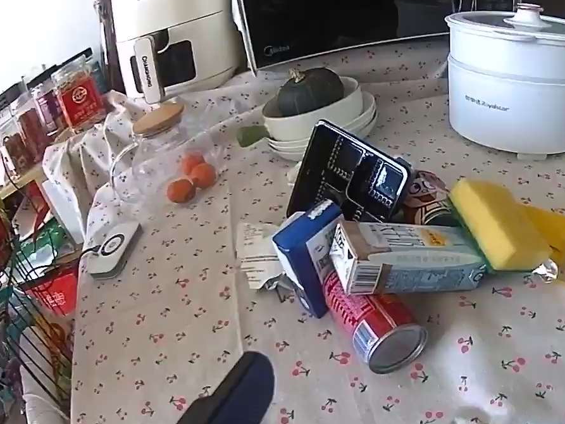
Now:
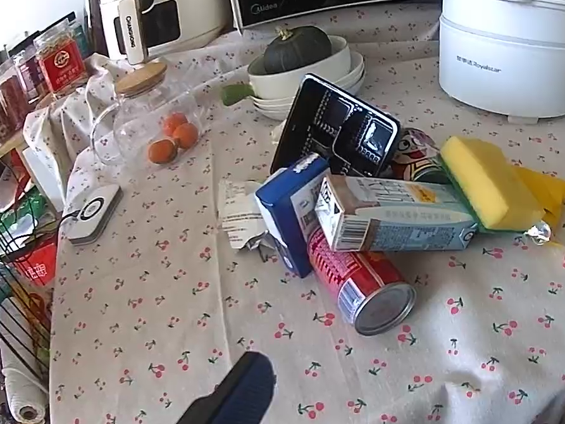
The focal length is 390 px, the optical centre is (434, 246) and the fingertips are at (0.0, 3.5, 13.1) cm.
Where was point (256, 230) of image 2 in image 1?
[273, 272]
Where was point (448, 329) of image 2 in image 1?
[459, 367]
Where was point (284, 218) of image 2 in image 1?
[300, 262]
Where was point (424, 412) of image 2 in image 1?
out of view
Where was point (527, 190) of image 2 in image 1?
[535, 230]
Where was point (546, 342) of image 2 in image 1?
[553, 377]
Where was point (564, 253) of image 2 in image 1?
out of view
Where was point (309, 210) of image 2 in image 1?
[324, 254]
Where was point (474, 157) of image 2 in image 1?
[482, 200]
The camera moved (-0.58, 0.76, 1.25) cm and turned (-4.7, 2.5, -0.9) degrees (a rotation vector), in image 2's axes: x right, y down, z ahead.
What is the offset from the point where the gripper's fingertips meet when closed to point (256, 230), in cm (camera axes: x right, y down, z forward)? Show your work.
In image 1: (273, 272)
Lens distortion: too large to triangulate
Depth ~ 32.2 cm
Right of the camera ~ -15.9 cm
Down from the camera ~ -1.4 cm
Offset = (right, down, depth) - fingertips = (-15.9, -1.4, 32.2) - (0.0, 3.5, 13.1) = (-15.9, -4.9, 19.1) cm
Between the fingers? no
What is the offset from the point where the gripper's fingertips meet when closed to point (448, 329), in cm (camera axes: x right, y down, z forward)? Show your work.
In image 1: (459, 367)
Lens distortion: small
Corrected for the turn = (459, 367) rotated by (4.7, -2.5, 0.9) degrees = (440, 333)
Shift in x = 440 - 448 = -8 px, too small to triangulate
Depth ~ 27.8 cm
Right of the camera = (x - centre x) * depth / focal length = (448 - 434) * 27.8 / 390 = 1.0 cm
Down from the camera = (y - centre y) * depth / focal length = (329 - 246) * 27.8 / 390 = 5.9 cm
Offset = (right, down, depth) - fingertips = (1.0, 5.9, 27.8) - (0.0, 3.5, 13.1) = (1.0, 2.4, 14.7) cm
Between the fingers? no
